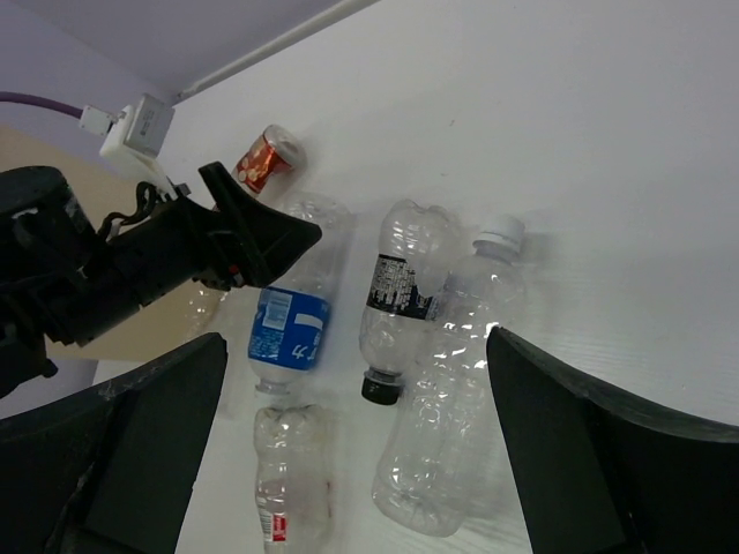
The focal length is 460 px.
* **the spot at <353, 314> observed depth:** 42.5 cm
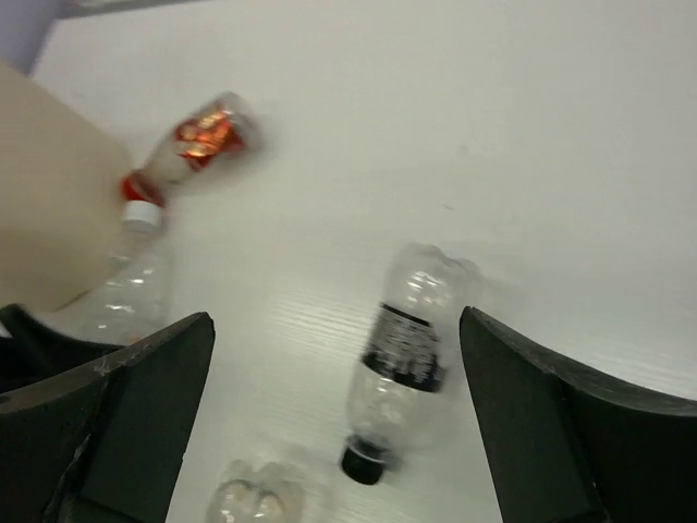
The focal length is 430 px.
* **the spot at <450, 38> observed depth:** 37.6 cm
